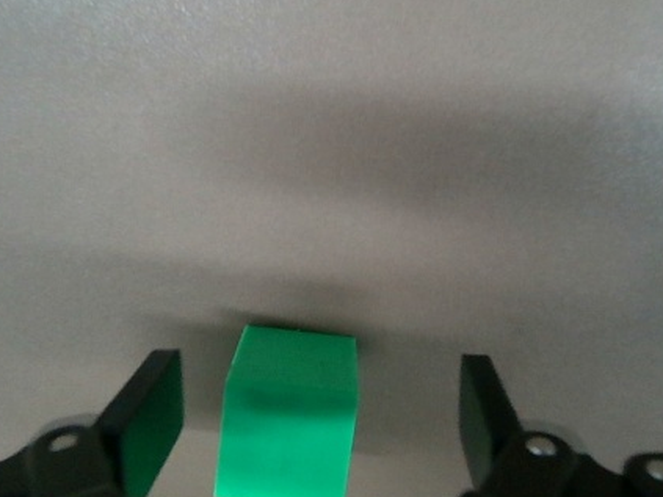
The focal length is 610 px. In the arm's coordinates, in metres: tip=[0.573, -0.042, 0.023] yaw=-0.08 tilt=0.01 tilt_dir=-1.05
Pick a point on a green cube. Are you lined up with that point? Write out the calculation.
Green cube: at (287, 438)
Spot straight below the gripper: (320, 402)
Offset right in the image ~ -0.007 m
Offset up in the image ~ -0.001 m
Image right, in the arm's axes = (cos(yaw), sin(yaw)) = (cos(-0.08), sin(-0.08)) = (0.997, -0.080)
Image up, in the arm's axes = (-sin(yaw), cos(yaw)) = (0.080, 0.997)
Move = offset right * image right + offset up * image up = -0.007 * (0.997, -0.080) + (-0.001) * (0.080, 0.997) = (-0.007, 0.000) m
New position = tip + move = (0.573, -0.042) + (-0.007, 0.000) = (0.566, -0.042) m
Length of the move = sqrt((-0.007)**2 + 0.000**2) = 0.007 m
Lined up (within 0.02 m)? 0.007 < 0.02, so yes
